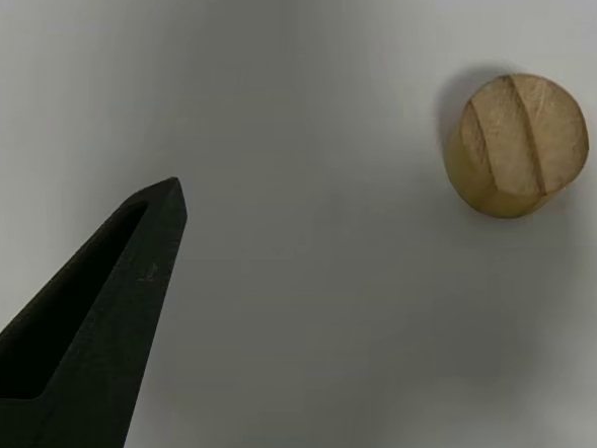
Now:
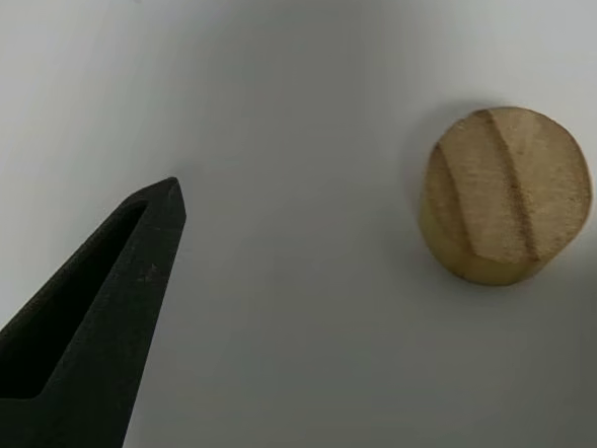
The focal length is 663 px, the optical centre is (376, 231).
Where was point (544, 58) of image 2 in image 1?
[537, 36]
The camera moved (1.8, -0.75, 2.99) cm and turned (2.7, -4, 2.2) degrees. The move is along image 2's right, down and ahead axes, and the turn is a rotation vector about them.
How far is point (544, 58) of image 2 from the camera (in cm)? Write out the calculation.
In image 1: (537, 36)
Lens distortion: small
Corrected for the turn = (537, 36) rotated by (-2.7, 4, -2.2) degrees = (577, 59)
Disparity in x = 577 - 544 = 33 px
Pixels from centre = 577 - 376 = 201 px
Depth = (focal length · move right - pixels from centre · move ahead) / disparity = (663 · 1.8 - 201 · 2.99) / 33 = (1193.4 - 600.99) / 33 = 592.41 / 33 = 18.0 cm
